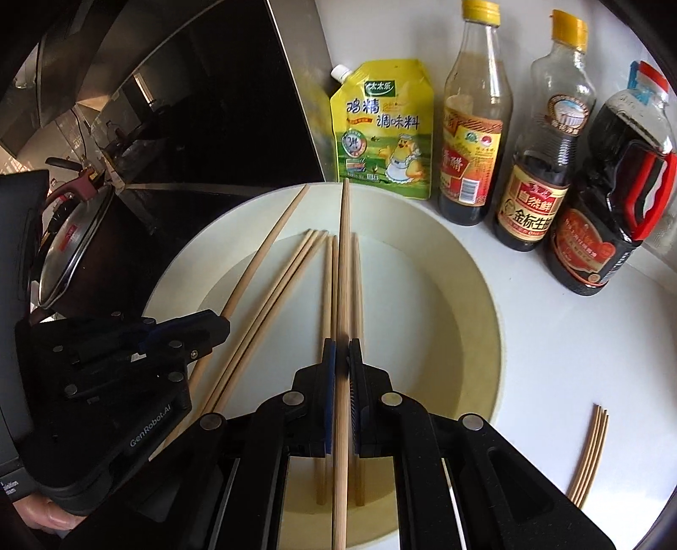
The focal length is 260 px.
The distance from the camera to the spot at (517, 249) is 24 cm.
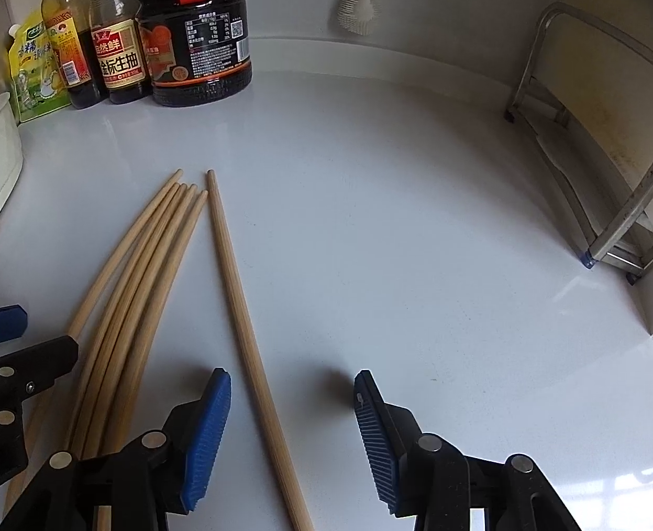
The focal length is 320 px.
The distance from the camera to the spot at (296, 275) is 15 cm.
